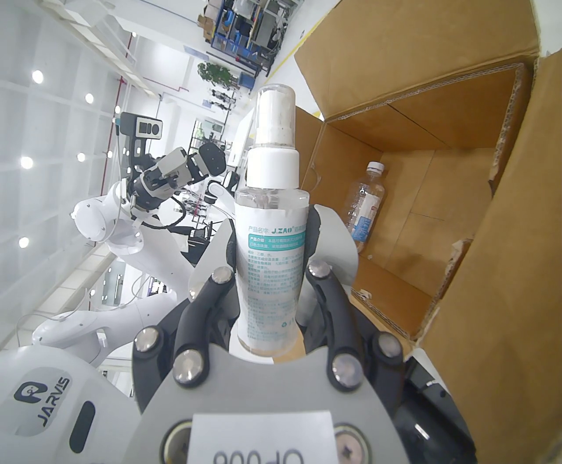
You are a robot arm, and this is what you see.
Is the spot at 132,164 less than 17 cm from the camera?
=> No.
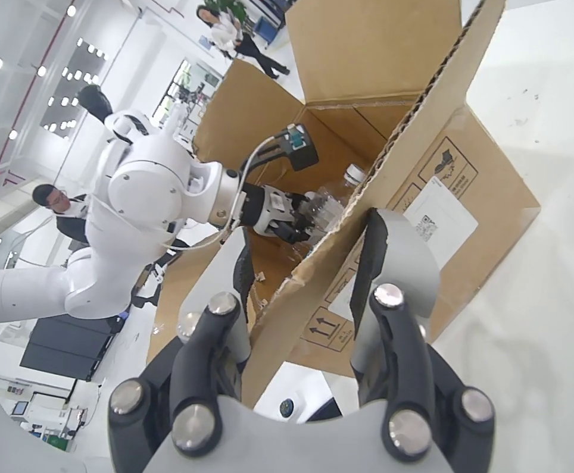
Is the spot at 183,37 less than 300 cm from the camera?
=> No.
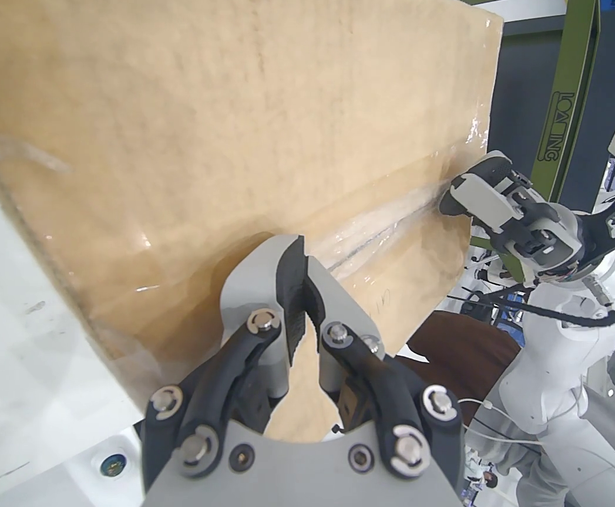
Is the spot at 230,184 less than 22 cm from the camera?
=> Yes.
